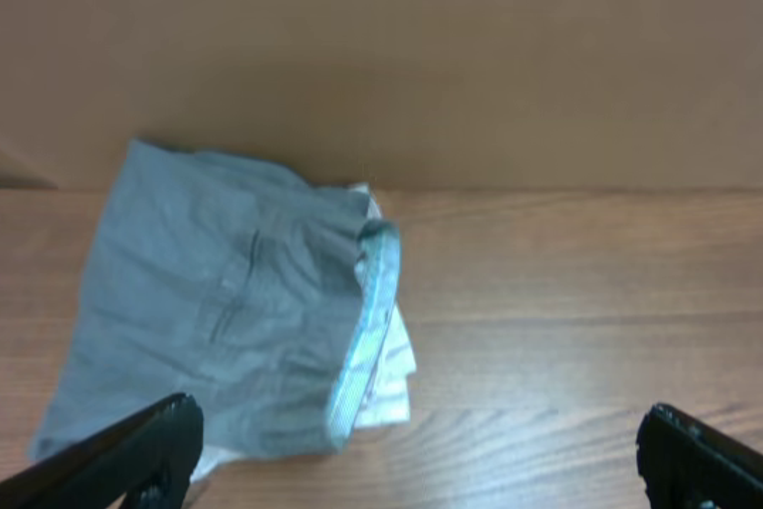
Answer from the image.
left or right of the jaws: the grey shorts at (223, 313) -> left
is the striped waistband left of the jaws
(yes/no) -> yes
tcp to the striped waistband along the approach axis, how far
Roughly is fine. -> 0.27m
Does the TCP fall short of the grey shorts after 0.1m along its heading? (yes/no) -> yes
